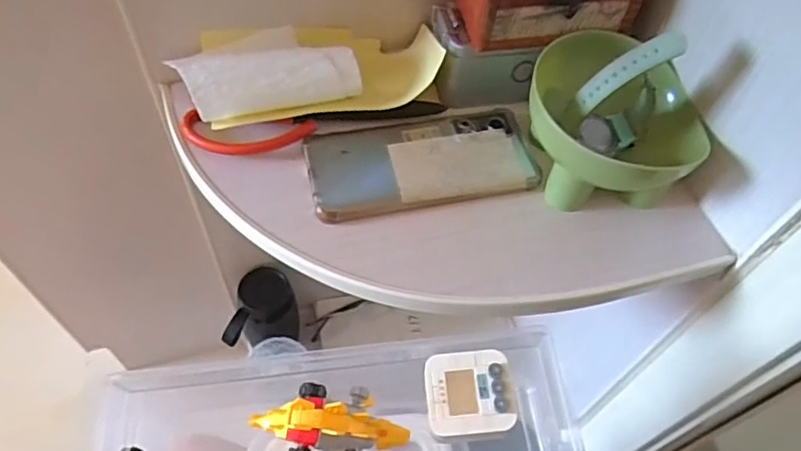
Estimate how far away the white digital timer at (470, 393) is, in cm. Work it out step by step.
Edge pixels: (425, 393), (514, 393)
True size parallel to the image plane ≈ 4.4 cm
Apparent size = 514 - 425 = 89 px
Focal length ≈ 600 px
Depth = focal length * true size / apparent size = 600 * 4.4 / 89 = 29.7 cm
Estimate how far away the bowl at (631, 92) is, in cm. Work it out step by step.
Edge pixels: (529, 130), (706, 130)
True size parallel to the image plane ≈ 12.7 cm
Apparent size = 706 - 529 = 177 px
Depth = focal length * true size / apparent size = 600 * 12.7 / 177 = 43.1 cm
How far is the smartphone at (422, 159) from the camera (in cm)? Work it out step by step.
Edge pixels: (309, 182), (525, 145)
True size parallel to the image plane ≈ 16.5 cm
Apparent size = sqrt((525 - 309)^2 + (182 - 145)^2) = 219 px
Depth = focal length * true size / apparent size = 600 * 16.5 / 219 = 45.2 cm
